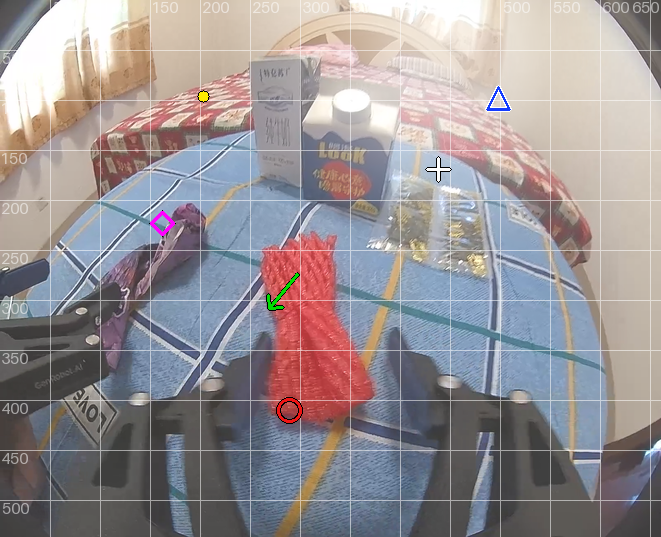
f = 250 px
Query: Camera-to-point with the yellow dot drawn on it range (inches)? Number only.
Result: 27.4
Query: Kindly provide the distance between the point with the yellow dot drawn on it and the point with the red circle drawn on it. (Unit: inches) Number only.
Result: 40.3
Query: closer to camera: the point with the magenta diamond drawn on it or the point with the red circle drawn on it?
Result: point with the red circle drawn on it
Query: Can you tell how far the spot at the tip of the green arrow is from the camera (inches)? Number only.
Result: 6.1
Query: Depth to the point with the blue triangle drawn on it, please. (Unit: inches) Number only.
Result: 60.1
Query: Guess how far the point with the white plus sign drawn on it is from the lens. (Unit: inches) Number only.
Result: 10.7
